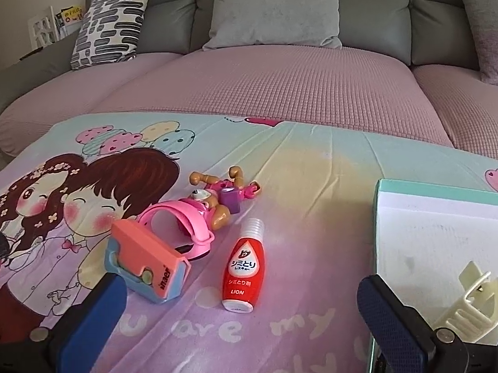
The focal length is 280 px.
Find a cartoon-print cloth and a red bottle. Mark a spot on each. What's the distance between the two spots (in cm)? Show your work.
Cartoon-print cloth: at (280, 349), depth ~ 15.6 cm
Red bottle: at (244, 266), depth ~ 18.7 cm
Offset in the image plane ~ 5.4 cm
Depth offset = 18.7 - 15.6 = 3.1 cm
Total distance = sqrt(offset in the image plane**2 + depth offset**2) = sqrt(5.4**2 + 3.1**2) = 6.2 cm
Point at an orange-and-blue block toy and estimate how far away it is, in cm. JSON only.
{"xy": [148, 263], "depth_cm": 18.4}
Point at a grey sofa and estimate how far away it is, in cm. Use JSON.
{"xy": [373, 21], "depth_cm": 66.4}
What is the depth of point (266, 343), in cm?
16.0
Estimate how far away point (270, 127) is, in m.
0.353
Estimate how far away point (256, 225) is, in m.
0.215
